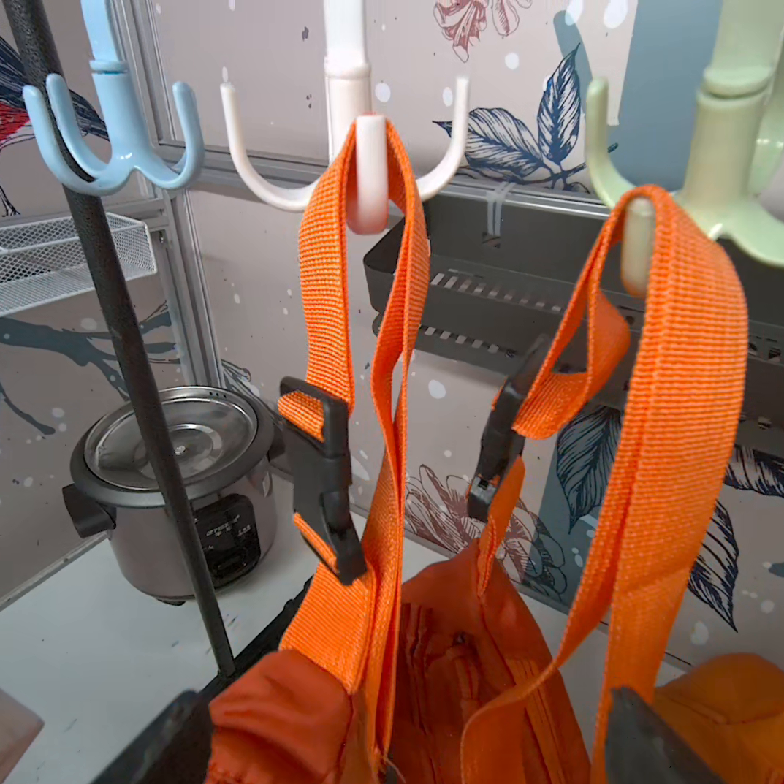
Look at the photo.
> With pixel rows counted downward from the top edge, which has the smaller row number, the white hook at (x=345, y=62) or the coarse woven strap at (x=690, y=363)?
The white hook.
> From the camera's view, does putting your hand on the left side of the white hook at (x=345, y=62) and pushing move the white hook at (x=345, y=62) toward the coarse woven strap at (x=690, y=363)?
Yes.
> To group a napkin with the light-blue hook at (x=135, y=156), which side of the photo, right or left, should it be placed on?
Left.
> If the camera's far clipping plane were pulled steadily inward, which of the coarse woven strap at (x=690, y=363) or the light-blue hook at (x=135, y=156) would get clipped first?
The light-blue hook.
> Would rotating the camera to the right push the light-blue hook at (x=135, y=156) further from the centre of view?
Yes.
> Suppose a robot drags the coarse woven strap at (x=690, y=363) a little to the right. Relative to the image, is that away from the centre or toward the centre?
Away from the centre.
